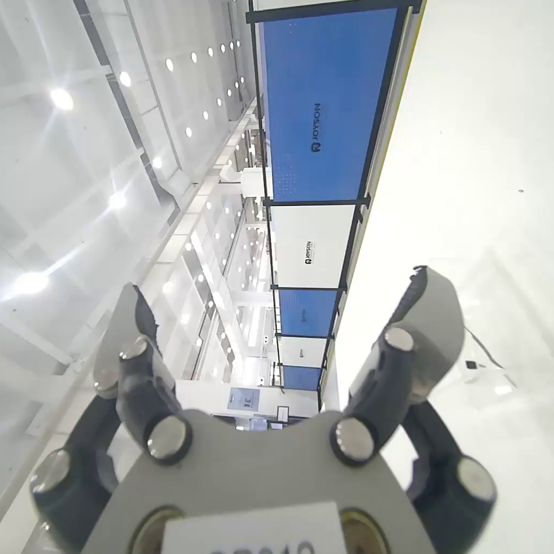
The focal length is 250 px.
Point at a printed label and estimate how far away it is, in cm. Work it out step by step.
Location: (248, 533)
Endpoints: (163, 535), (343, 535)
Size in the image = 343 − 163 = 180 px
Real size ≈ 3.3 cm
Distance from the camera = focal length × real size / size in the image = 250 × 3.3 / 180 = 4.6 cm
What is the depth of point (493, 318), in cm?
18.8
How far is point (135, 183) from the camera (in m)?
4.257
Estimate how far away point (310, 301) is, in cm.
356.1
